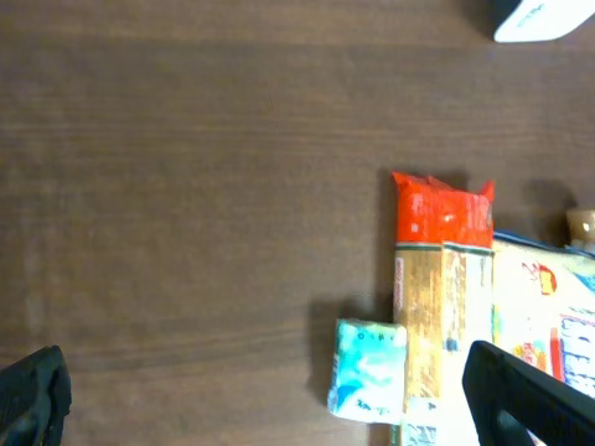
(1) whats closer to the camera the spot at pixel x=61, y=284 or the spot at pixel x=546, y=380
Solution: spot at pixel x=546, y=380
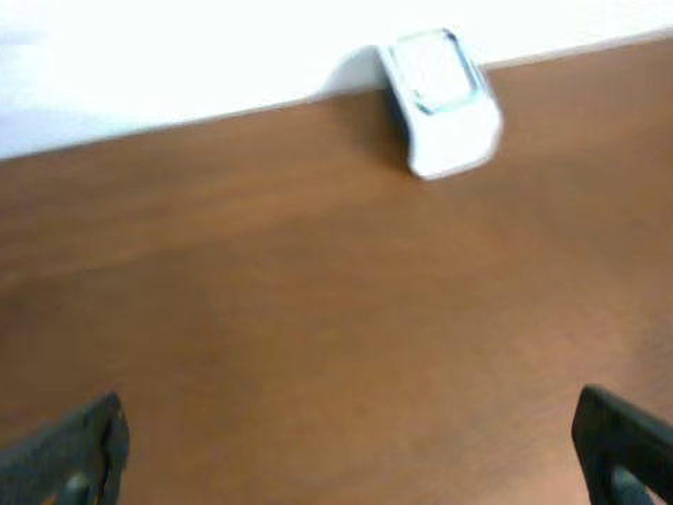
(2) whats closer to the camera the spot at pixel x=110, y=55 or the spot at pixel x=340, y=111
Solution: spot at pixel x=110, y=55
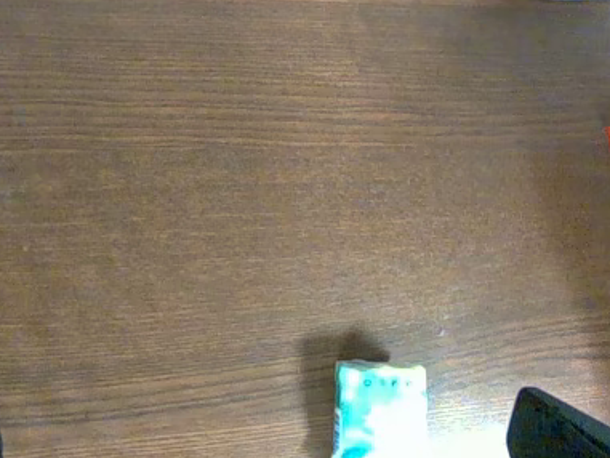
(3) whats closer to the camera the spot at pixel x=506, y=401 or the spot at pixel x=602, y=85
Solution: spot at pixel x=506, y=401
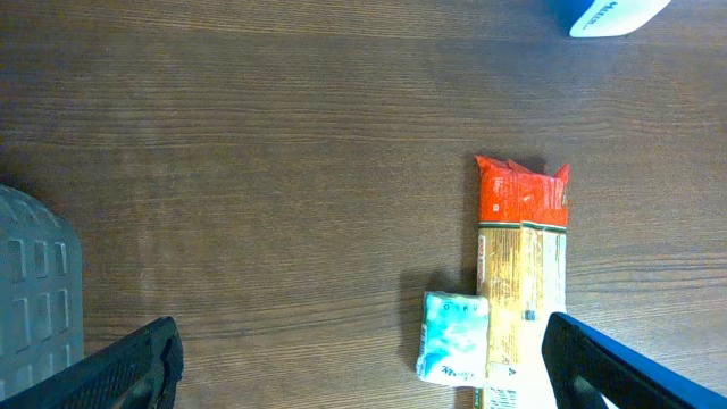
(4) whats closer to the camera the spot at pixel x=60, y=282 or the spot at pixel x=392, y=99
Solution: spot at pixel x=60, y=282
